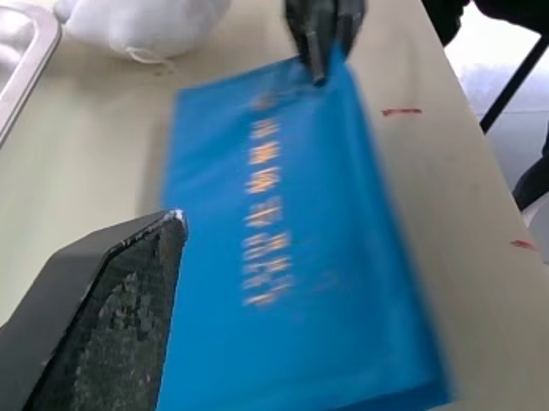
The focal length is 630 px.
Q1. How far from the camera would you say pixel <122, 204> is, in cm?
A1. Depth: 25.9 cm.

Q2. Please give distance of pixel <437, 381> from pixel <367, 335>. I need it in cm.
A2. 2.3 cm or so.

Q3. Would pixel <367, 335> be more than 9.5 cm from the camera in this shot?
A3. Yes

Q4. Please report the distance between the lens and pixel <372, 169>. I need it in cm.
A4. 22.3 cm from the camera.

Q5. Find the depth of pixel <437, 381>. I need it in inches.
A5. The depth is 6.4 in.

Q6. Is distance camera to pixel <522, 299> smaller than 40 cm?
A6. Yes

